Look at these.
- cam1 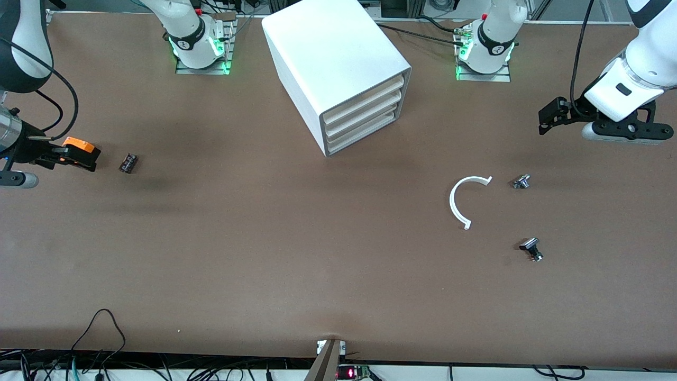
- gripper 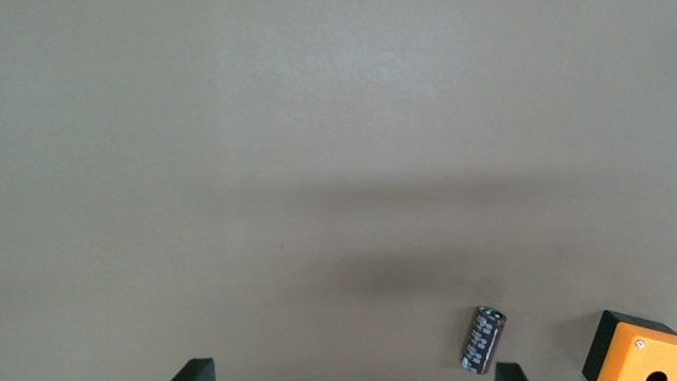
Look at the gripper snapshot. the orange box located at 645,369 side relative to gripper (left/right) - Right.
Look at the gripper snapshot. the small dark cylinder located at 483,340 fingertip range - 0.332 m.
